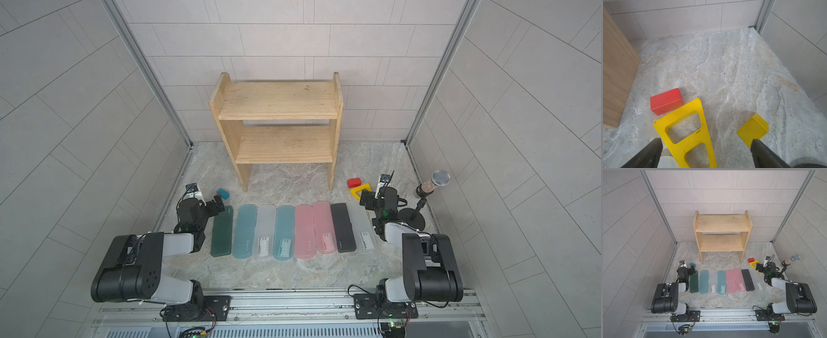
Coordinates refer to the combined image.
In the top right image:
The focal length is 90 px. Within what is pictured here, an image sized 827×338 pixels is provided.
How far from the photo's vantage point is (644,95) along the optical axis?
21.1 centimetres

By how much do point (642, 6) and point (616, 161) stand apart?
15.66 inches

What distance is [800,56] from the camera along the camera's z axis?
28.5 centimetres

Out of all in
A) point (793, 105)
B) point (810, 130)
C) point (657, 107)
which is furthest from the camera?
point (793, 105)

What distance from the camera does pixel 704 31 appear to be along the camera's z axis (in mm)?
395

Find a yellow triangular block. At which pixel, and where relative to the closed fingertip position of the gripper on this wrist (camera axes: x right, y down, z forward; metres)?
[686,127], offset (-0.047, 0.025, 0.083)

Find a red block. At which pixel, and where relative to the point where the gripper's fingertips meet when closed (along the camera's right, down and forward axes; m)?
[665, 101], offset (-0.087, -0.024, 0.080)

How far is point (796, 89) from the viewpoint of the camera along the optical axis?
23.9 cm

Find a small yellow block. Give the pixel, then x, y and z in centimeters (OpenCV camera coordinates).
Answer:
(753,129), at (6.3, 7.2, 16.1)

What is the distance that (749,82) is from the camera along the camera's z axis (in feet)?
0.807

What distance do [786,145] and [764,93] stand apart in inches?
3.86

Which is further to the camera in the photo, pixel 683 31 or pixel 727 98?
pixel 683 31

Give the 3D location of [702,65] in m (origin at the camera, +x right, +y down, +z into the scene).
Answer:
(-0.037, -0.049, 0.273)

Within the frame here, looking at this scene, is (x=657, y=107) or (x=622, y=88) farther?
(x=622, y=88)

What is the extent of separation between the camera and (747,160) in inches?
6.02

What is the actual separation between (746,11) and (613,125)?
1.668ft

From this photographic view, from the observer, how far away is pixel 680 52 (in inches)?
12.00

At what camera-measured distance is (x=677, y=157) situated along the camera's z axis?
0.139 metres

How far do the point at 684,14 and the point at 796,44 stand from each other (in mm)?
367

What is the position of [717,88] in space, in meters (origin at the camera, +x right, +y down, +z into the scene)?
(0.006, 0.011, 0.231)
